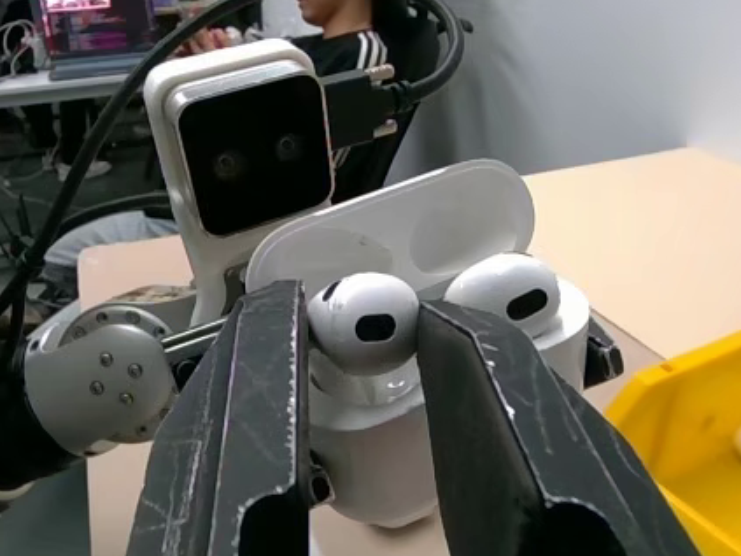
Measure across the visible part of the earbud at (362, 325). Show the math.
True size ≈ 1.5 cm
Edges: (362, 274), (362, 374)
Size in pixels = 374 - 274 = 100 px
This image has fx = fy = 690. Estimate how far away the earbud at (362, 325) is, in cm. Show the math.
Distance from the camera = focal length * true size / size in pixels = 690 * 1.5 / 100 = 10.3 cm
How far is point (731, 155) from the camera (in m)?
0.860
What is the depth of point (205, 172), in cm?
18.1
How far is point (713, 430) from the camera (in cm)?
36.3
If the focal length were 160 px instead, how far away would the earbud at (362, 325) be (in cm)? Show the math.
Distance from the camera = focal length * true size / size in pixels = 160 * 1.5 / 100 = 2.4 cm
